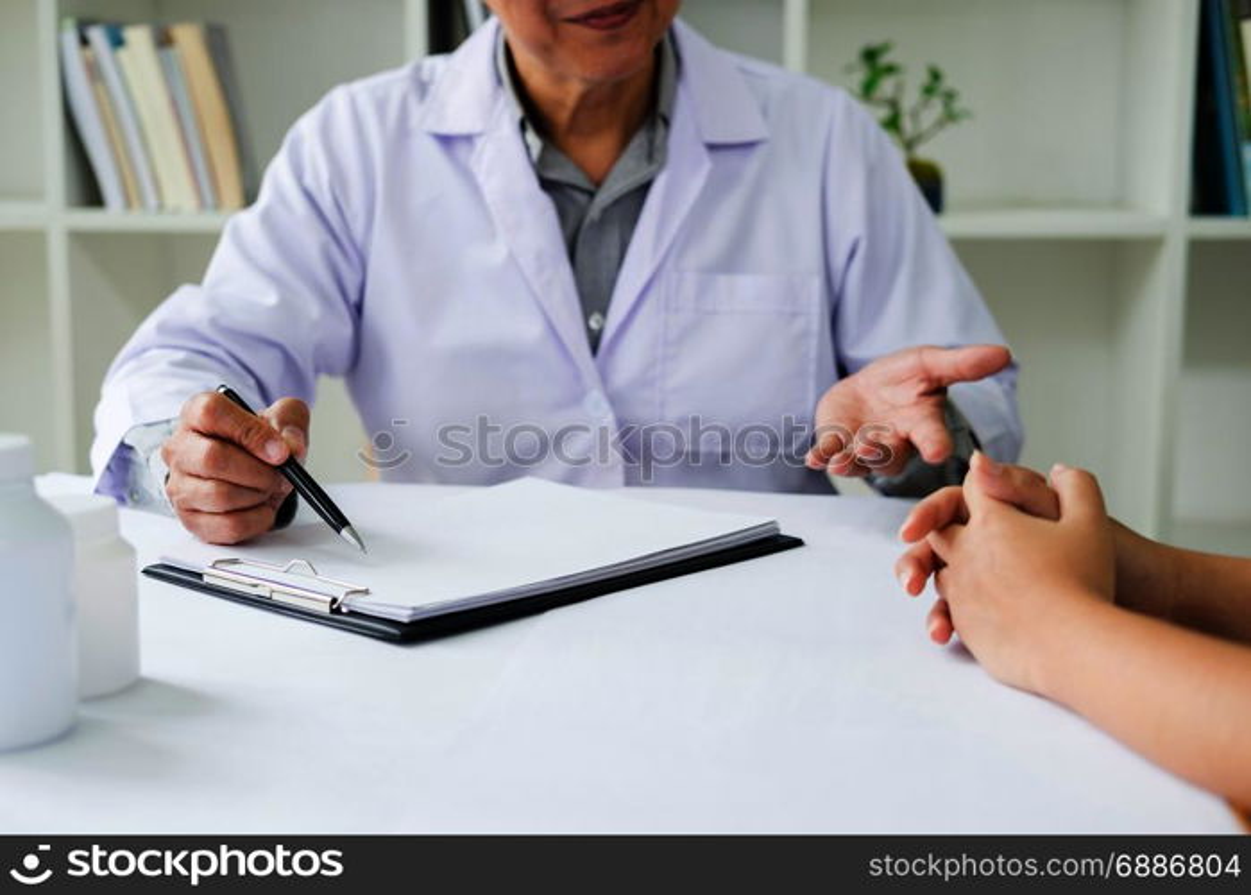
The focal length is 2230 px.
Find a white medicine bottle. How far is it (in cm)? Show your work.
Location: (102, 595)
Endpoints: (90, 494), (113, 691)
Size in pixels = √((113 - 90)² + (691 - 494)²) = 198 px
True size ≈ 9.8 cm
Depth = focal length · true size / size in pixels = 2230 · 9.8 / 198 = 110.4 cm
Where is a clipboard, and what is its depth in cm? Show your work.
Location: (331, 593)
Endpoints: (149, 577), (799, 545)
Size in pixels = √((799 - 149)² + (577 - 545)²) = 651 px
True size ≈ 36.4 cm
Depth = focal length · true size / size in pixels = 2230 · 36.4 / 651 = 124.7 cm
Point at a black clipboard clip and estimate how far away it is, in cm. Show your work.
Location: (283, 584)
Endpoints: (204, 570), (367, 593)
Size in pixels = √((367 - 204)² + (593 - 570)²) = 165 px
True size ≈ 9.3 cm
Depth = focal length · true size / size in pixels = 2230 · 9.3 / 165 = 125.7 cm
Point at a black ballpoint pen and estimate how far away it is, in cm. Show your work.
Location: (306, 485)
Endpoints: (221, 385), (364, 552)
Size in pixels = √((364 - 221)² + (552 - 385)²) = 220 px
True size ≈ 13.3 cm
Depth = focal length · true size / size in pixels = 2230 · 13.3 / 220 = 134.8 cm
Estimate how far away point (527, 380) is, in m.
1.84
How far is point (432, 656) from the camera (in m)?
1.16
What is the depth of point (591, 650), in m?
1.17
